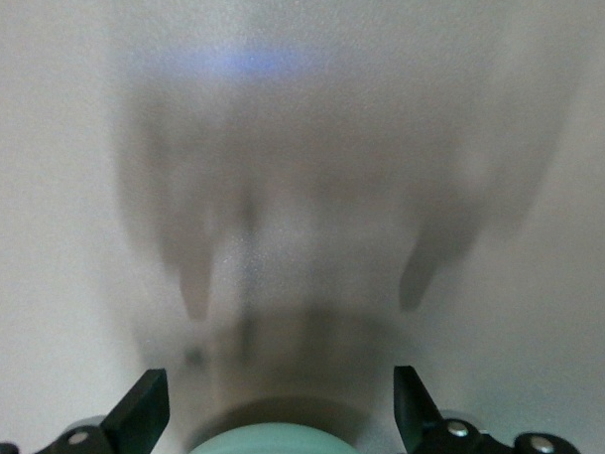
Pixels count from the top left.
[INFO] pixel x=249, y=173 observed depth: 138 mm
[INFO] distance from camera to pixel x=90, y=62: 121 mm
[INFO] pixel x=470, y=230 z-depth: 150 mm
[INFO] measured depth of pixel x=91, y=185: 139 mm
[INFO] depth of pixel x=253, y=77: 124 mm
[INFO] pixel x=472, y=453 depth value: 93 mm
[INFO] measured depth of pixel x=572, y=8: 117 mm
